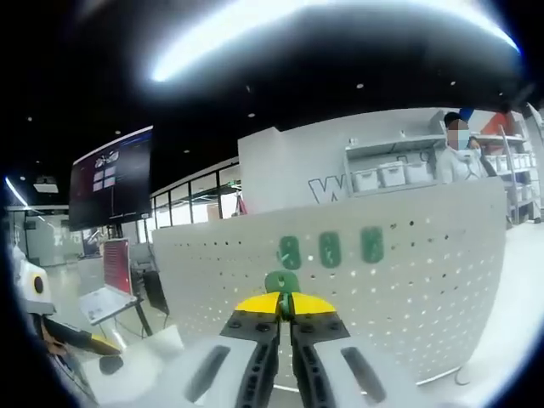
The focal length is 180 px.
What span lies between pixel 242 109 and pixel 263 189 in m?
1.312

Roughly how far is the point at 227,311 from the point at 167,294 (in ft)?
0.710

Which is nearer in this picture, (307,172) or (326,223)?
(326,223)

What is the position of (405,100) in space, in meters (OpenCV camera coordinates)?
(1.911, -1.692, 1.938)

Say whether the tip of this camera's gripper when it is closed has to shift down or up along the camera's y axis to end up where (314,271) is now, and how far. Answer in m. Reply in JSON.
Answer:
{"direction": "down", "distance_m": 0.024}

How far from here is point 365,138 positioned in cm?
237.7

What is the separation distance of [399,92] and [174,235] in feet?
9.839

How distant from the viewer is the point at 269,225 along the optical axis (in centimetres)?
23.8

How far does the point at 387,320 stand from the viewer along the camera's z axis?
17.7 centimetres

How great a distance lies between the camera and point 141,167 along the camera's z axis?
1.596ft

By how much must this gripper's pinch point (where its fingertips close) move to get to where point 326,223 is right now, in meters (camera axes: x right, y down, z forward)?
(0.041, -0.038, 0.082)

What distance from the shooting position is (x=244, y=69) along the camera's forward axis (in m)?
1.546

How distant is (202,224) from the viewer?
0.936ft

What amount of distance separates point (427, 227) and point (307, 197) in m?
2.617

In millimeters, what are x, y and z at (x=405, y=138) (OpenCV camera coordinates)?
(1486, -851, 1694)

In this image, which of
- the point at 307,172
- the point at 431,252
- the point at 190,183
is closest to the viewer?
the point at 431,252

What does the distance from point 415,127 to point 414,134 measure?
142mm

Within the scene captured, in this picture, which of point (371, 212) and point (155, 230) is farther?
point (155, 230)

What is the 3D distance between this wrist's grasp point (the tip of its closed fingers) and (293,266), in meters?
0.100

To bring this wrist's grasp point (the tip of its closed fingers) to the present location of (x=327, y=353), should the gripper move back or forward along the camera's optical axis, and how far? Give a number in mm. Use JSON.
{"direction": "back", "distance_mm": 80}

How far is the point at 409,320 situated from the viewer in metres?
0.164

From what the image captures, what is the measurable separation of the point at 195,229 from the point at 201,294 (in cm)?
12.9

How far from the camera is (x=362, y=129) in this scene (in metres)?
2.382

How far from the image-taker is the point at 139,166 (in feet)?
1.592

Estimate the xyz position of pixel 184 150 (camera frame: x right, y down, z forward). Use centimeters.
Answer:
(-194.8, -117.9, 307.8)

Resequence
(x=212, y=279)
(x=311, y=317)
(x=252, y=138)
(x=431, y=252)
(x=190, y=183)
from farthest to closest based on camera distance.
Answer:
(x=190, y=183) > (x=252, y=138) > (x=212, y=279) > (x=431, y=252) > (x=311, y=317)

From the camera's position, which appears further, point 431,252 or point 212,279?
point 212,279
